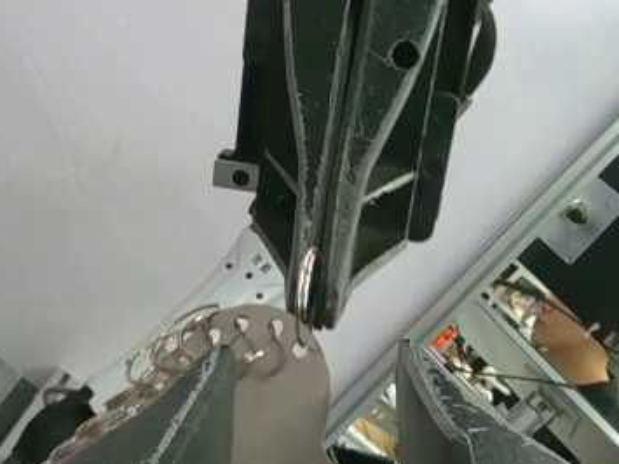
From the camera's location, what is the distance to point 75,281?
2.887 ft

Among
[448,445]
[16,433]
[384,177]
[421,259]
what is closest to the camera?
[448,445]

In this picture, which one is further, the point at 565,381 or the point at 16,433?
the point at 565,381

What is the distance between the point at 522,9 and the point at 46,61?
0.528 metres

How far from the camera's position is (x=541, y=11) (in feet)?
2.785

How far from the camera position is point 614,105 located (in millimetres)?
876

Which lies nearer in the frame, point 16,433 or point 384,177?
point 384,177

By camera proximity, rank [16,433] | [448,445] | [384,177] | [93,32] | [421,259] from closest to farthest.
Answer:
[448,445]
[384,177]
[16,433]
[93,32]
[421,259]

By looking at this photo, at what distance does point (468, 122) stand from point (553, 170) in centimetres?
12.0

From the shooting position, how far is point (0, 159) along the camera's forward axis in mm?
848

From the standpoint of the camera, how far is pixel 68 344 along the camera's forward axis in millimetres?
893

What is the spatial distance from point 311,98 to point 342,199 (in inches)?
1.30

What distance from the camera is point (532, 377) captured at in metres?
1.003

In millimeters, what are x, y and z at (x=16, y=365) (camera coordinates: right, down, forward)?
(-346, 159, 889)

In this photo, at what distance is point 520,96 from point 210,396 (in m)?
0.819

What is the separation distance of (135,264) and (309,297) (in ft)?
2.381

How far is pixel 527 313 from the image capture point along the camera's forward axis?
1.060m

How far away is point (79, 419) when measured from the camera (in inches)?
22.32

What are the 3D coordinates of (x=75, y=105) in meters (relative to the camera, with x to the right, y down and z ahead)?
(-0.258, -0.139, 0.844)

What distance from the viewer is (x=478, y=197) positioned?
892 millimetres

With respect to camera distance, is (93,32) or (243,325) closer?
(243,325)

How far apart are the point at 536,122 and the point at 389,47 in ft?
2.320

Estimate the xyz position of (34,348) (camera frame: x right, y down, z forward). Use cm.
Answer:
(-32.5, 13.8, 89.0)
